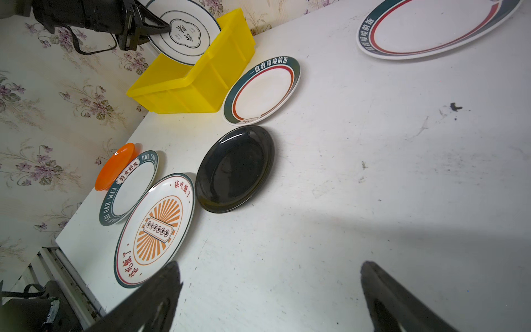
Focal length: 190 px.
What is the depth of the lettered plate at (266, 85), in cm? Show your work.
Real size ≈ 17.8 cm
Edge pixels: (226, 121), (297, 60)
Apparent size = √((297 − 226)² + (121 − 60)²) = 94 px
Distance from the camera = focal length × real size ÷ apparent size = 190 × 17.8 ÷ 94 = 36.0 cm
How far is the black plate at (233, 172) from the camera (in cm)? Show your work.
Real size ≈ 14.6 cm
Edge pixels: (201, 205), (267, 131)
Apparent size = √((267 − 201)² + (205 − 131)²) = 99 px
Distance from the camera = focal length × real size ÷ apparent size = 190 × 14.6 ÷ 99 = 28.0 cm
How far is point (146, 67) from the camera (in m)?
0.748
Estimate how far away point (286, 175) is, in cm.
26.0
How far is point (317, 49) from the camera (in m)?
0.382
